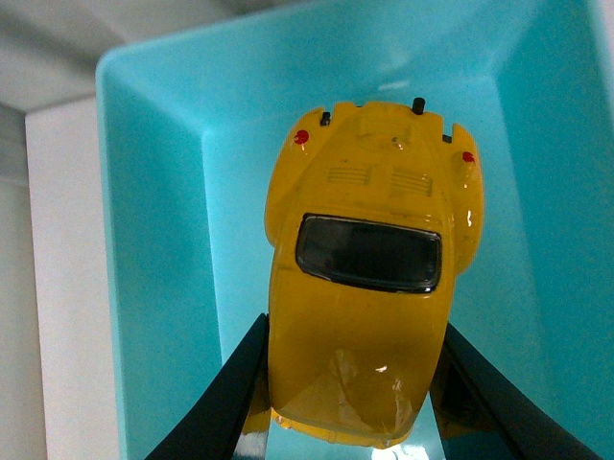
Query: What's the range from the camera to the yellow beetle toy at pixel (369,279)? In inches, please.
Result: 2.7 inches from the camera.
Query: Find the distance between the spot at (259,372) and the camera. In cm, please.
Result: Its depth is about 7.4 centimetres.
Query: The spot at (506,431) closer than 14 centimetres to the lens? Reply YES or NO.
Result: YES
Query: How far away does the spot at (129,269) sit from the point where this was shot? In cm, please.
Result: Roughly 19.9 centimetres from the viewpoint.
